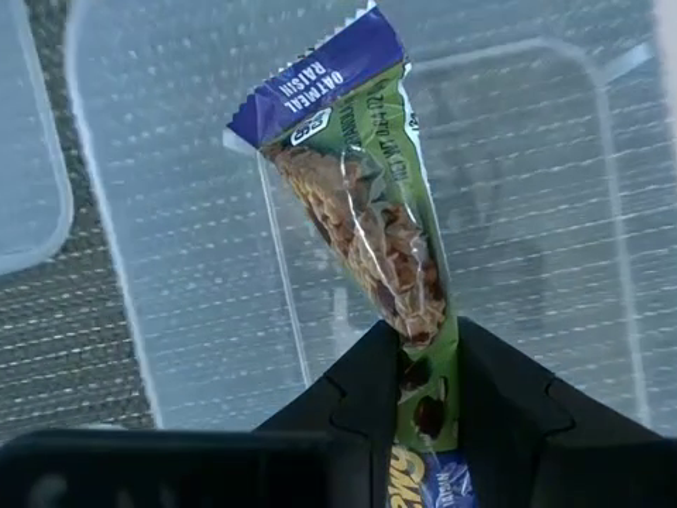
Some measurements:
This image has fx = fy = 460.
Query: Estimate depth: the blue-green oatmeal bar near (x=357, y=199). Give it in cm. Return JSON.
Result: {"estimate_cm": 9}
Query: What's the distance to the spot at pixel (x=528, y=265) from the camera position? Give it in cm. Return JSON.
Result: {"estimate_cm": 16}
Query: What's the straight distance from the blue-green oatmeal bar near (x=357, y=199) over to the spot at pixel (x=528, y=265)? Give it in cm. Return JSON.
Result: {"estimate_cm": 9}
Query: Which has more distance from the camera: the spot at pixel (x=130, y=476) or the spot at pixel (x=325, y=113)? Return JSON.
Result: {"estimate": "spot at pixel (x=325, y=113)"}
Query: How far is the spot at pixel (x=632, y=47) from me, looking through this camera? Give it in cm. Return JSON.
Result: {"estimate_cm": 15}
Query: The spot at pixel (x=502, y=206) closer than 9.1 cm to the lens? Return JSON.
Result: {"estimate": false}
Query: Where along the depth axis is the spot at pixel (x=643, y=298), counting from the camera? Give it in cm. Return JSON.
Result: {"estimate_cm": 16}
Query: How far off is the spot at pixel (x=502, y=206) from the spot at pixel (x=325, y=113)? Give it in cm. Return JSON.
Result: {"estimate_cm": 9}
